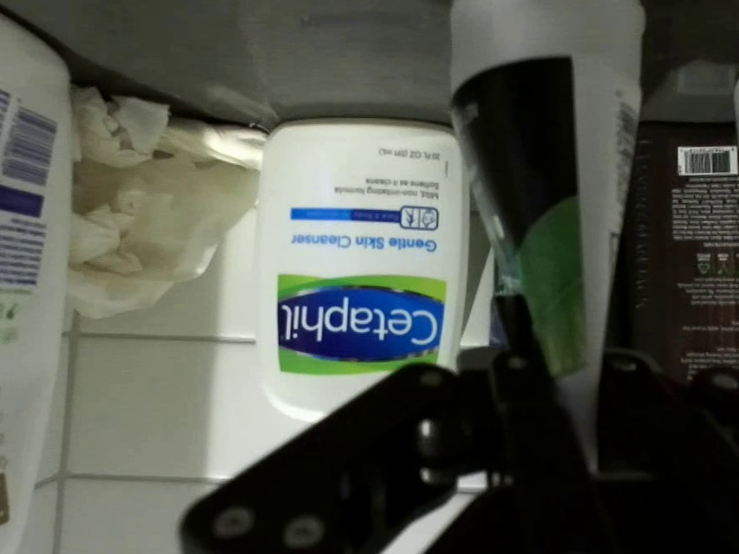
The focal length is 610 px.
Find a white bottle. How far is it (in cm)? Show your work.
Position in the image: (362, 214)
Endpoints: (260, 270), (466, 270)
Apparent span = 466 - 260 = 206 px
Real span ≈ 9.8 cm
Distance = focal length * real span / apparent span = 610 * 9.8 / 206 = 29.0 cm
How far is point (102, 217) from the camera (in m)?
0.269
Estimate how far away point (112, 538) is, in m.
0.329
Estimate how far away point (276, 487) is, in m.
0.090
